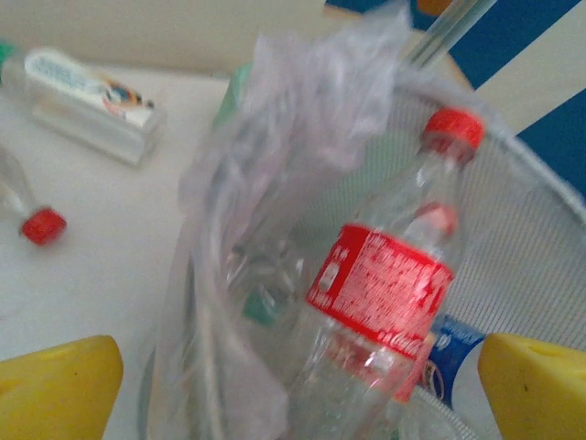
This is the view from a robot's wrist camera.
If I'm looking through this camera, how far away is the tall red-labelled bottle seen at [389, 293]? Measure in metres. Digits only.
0.160
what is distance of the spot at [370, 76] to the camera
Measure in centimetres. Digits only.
15.0
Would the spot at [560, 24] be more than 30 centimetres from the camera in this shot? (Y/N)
Y
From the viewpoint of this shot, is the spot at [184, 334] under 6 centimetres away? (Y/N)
N
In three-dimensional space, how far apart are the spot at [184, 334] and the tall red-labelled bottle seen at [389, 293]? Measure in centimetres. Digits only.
10.4
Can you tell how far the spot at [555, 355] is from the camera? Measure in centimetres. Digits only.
7.6
